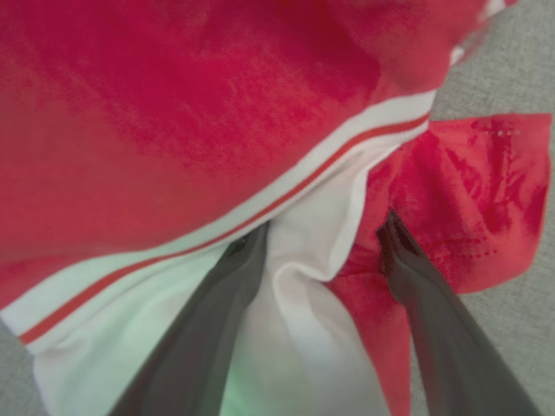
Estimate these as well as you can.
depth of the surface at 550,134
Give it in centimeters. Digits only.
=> 8
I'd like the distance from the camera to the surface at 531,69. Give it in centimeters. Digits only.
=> 8
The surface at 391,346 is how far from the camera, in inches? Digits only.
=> 4
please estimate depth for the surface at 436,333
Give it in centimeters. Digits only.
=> 6
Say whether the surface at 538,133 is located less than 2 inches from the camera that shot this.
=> No.
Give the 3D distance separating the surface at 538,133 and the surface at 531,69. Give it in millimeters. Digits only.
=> 24
